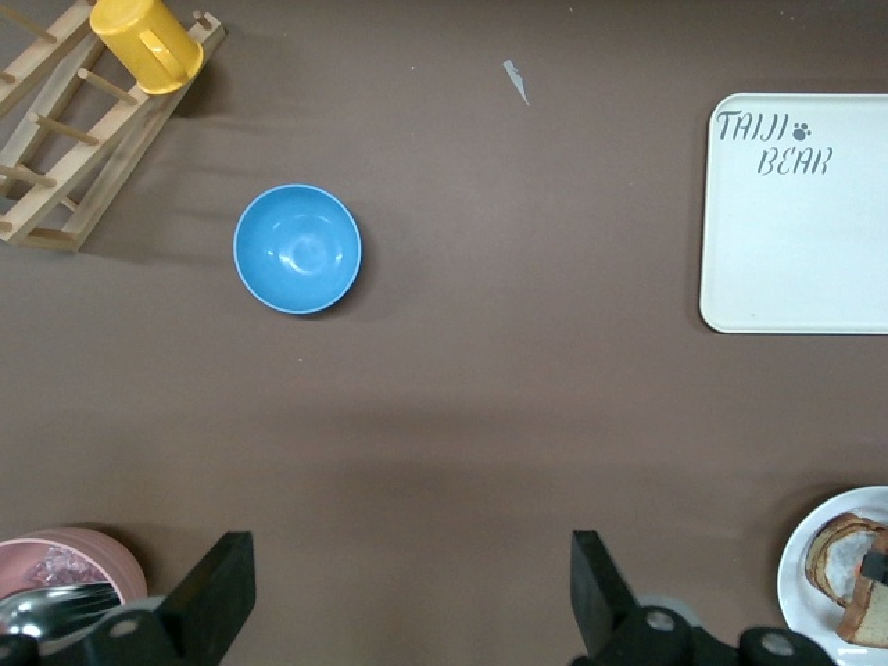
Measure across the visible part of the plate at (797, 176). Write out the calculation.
Actual size ≈ 26.6 cm
Edges: (793, 95), (793, 332)
Apparent size = 332 − 95 = 237 px
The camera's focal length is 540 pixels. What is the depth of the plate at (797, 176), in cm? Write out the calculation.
Distance from the camera = focal length × actual size ÷ apparent size = 540 × 26.6 ÷ 237 = 60.6 cm
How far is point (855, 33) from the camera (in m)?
0.590
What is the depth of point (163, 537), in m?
0.651
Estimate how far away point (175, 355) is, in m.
0.629
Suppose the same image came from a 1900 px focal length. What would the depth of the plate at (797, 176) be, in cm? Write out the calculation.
Distance from the camera = focal length × actual size ÷ apparent size = 1900 × 26.6 ÷ 237 = 213.2 cm
